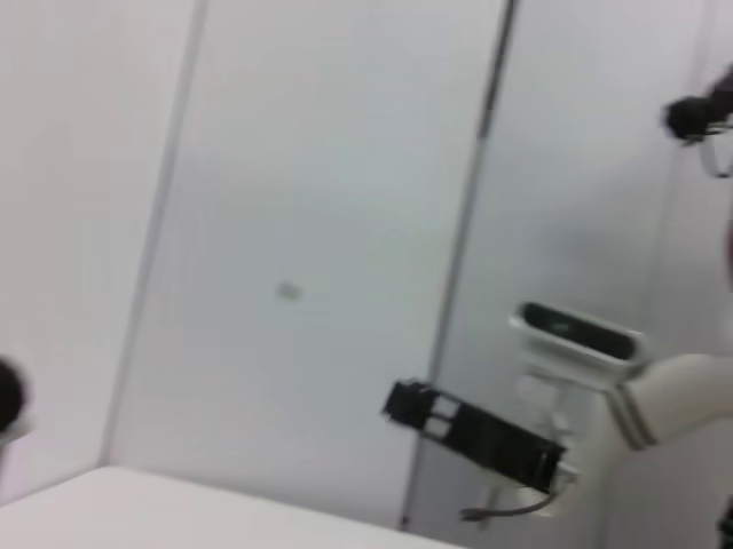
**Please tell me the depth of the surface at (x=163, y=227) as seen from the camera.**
approx. 91.1 centimeters

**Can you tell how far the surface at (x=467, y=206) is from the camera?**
approx. 144.2 centimeters

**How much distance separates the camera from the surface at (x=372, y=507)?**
approx. 90.2 centimeters

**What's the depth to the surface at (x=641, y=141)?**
approx. 142.0 centimeters

